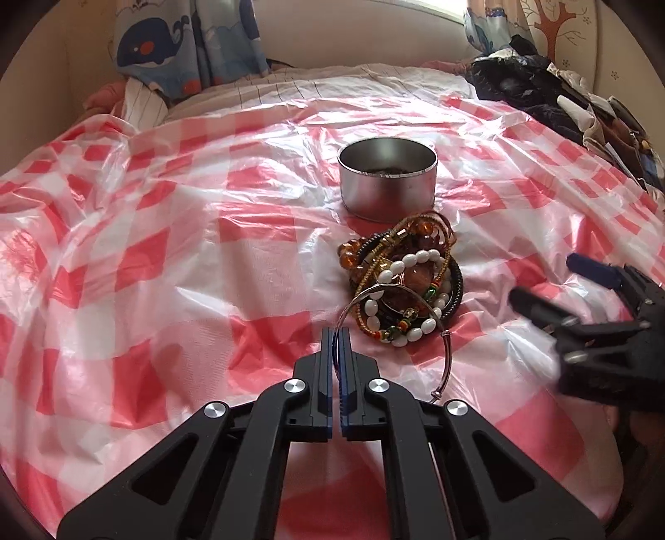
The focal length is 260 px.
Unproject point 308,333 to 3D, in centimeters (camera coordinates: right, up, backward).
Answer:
(-1.3, -3.7, -14.7)

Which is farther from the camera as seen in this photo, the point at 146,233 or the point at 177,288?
the point at 146,233

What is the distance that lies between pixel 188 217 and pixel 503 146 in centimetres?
44.7

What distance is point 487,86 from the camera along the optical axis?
0.554 m

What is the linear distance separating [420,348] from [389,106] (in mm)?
561

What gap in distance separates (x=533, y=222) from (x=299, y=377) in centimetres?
27.7

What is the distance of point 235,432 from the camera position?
0.202 feet

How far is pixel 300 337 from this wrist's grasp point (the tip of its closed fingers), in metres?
0.022

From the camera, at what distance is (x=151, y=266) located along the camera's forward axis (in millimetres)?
171

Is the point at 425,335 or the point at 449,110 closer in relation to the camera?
the point at 425,335

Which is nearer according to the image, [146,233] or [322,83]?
[146,233]

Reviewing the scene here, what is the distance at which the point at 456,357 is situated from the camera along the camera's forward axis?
0.447 feet

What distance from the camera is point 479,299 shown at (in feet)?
0.547

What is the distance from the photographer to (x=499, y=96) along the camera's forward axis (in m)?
0.544

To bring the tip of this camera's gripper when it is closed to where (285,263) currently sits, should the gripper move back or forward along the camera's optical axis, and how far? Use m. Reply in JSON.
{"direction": "forward", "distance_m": 0.040}

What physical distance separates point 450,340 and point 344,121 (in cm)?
40.4

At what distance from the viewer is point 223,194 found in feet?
0.702

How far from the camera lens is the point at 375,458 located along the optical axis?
0.302 feet

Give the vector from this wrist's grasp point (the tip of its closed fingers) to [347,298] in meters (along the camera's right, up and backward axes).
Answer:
(0.011, 0.017, -0.036)

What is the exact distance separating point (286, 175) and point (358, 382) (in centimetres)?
24.7

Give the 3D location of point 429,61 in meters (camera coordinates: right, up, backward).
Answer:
(0.477, 1.014, -0.861)

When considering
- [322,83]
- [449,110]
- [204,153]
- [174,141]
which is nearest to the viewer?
[204,153]

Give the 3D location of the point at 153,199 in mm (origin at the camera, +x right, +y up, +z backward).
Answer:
(-197, 80, -229)

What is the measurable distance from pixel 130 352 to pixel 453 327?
22.1 cm

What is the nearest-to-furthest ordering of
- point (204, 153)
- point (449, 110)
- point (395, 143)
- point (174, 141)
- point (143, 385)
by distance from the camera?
1. point (143, 385)
2. point (395, 143)
3. point (204, 153)
4. point (174, 141)
5. point (449, 110)

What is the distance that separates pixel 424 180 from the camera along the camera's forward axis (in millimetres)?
202

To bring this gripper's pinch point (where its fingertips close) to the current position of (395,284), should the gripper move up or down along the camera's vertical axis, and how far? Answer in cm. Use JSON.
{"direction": "up", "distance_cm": 2.7}
